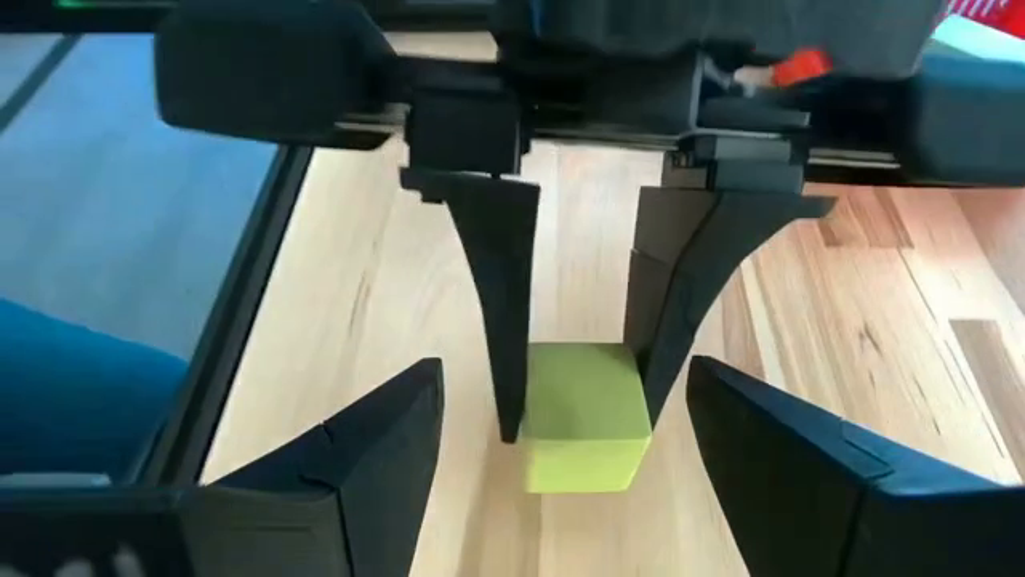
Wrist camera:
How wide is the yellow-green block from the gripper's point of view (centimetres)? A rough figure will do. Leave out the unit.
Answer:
3
